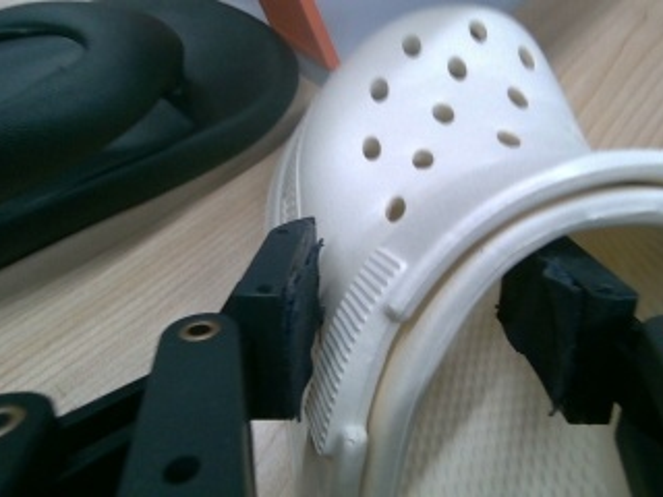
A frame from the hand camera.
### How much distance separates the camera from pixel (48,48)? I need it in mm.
Maybe 152 millimetres.

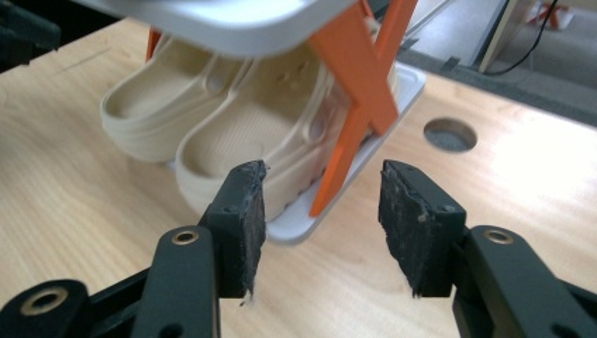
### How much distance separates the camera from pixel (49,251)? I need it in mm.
Maybe 251 millimetres.

